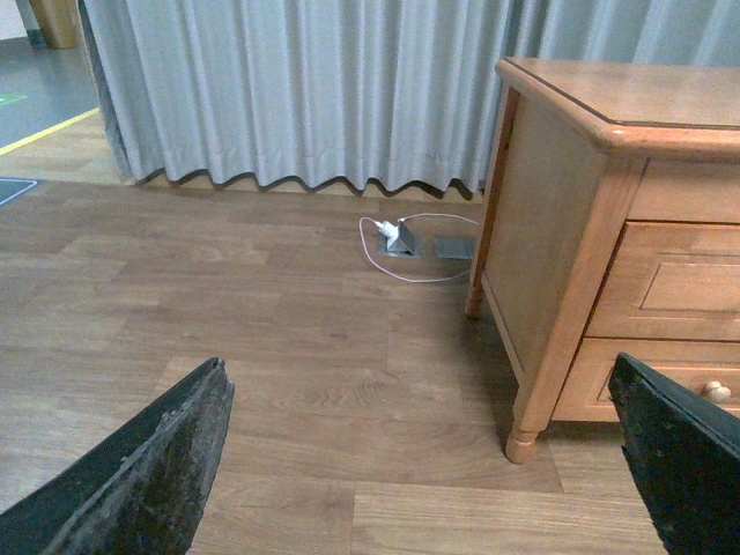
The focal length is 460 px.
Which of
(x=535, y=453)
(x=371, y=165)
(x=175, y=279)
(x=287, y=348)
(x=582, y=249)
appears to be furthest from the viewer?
(x=371, y=165)

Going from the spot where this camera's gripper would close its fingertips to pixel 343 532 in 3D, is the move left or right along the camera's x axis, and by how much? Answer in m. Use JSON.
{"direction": "left", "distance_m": 0.045}

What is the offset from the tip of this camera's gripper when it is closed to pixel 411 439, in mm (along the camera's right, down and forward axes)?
(57, 237, 654)

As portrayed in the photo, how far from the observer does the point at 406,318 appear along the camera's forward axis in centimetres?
103.4

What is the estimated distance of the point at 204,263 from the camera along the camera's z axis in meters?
1.197

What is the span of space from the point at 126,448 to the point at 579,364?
23.48 inches

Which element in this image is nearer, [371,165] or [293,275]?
[293,275]

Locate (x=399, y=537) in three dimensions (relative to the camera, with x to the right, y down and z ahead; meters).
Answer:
(0.040, 0.341, 0.618)

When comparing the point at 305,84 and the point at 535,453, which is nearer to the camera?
the point at 535,453

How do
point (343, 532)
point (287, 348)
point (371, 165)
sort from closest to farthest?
point (343, 532) → point (287, 348) → point (371, 165)

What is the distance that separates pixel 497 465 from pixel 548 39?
1170mm

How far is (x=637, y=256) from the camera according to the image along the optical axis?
487mm

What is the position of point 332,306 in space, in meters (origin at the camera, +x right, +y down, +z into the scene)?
(-0.085, 0.052, 1.057)

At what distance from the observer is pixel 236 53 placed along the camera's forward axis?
135.5 cm

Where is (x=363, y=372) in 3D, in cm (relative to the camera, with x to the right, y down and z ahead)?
(-1.2, 17.0, 88.5)

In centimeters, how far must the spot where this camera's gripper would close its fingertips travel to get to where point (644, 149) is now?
40.8

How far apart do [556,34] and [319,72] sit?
692 mm

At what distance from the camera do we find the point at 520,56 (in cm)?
134.9

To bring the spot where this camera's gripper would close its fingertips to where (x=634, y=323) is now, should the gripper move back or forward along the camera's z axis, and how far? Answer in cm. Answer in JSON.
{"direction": "forward", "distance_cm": 43.8}

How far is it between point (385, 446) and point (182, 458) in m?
0.704

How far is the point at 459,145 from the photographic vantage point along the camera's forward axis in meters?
1.540

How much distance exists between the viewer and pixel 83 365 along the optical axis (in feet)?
2.869

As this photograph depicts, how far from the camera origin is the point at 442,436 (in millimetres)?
762

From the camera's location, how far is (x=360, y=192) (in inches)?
64.13

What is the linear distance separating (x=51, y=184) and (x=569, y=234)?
69.34 inches

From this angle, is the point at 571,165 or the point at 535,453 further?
the point at 535,453

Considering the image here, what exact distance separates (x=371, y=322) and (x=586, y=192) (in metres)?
0.620
